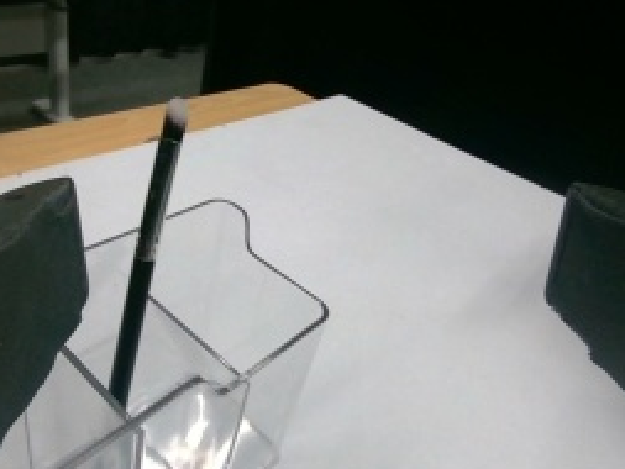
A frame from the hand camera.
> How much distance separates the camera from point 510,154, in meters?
~1.003 meters.
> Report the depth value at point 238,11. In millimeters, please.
~1421 millimeters.
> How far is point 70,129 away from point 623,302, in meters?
~0.482 meters.
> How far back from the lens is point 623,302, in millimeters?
~81 millimeters.
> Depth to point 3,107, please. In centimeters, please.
~182.3 centimeters.
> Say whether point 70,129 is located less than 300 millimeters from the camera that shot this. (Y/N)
N.
